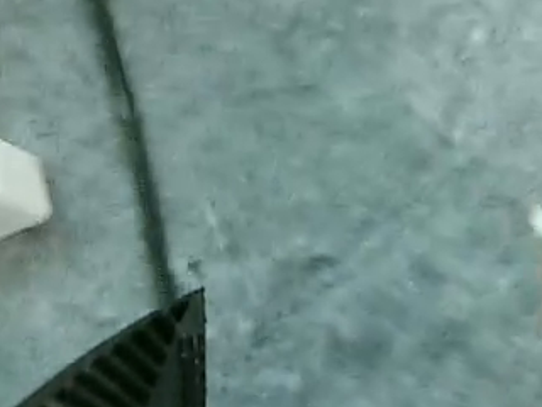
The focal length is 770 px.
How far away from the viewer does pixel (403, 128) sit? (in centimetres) Estimated at 19.2cm.
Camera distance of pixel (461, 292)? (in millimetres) 190mm.
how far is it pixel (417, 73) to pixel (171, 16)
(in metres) approx 0.064m
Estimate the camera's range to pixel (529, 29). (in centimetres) 19.2cm, roughly.
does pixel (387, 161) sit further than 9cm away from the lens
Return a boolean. true
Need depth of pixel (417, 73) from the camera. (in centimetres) 19.3cm or so.
